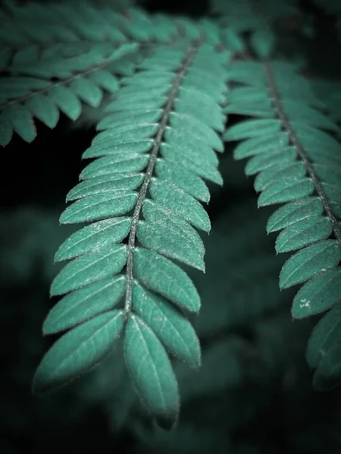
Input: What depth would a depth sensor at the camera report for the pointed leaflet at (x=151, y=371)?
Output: 71 mm
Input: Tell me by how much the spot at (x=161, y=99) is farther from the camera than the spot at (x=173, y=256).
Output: 26 mm
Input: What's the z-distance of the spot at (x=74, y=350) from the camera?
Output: 72 mm
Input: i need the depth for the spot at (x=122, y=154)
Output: 93 mm
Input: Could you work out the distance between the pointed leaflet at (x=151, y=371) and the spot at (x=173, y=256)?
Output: 15 mm
